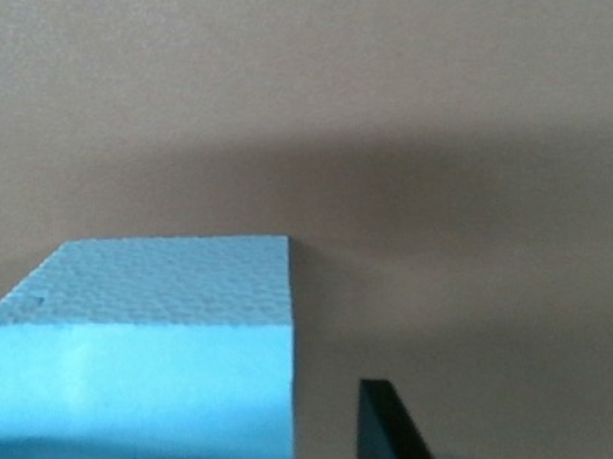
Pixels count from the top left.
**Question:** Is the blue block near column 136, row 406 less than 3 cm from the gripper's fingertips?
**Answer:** No.

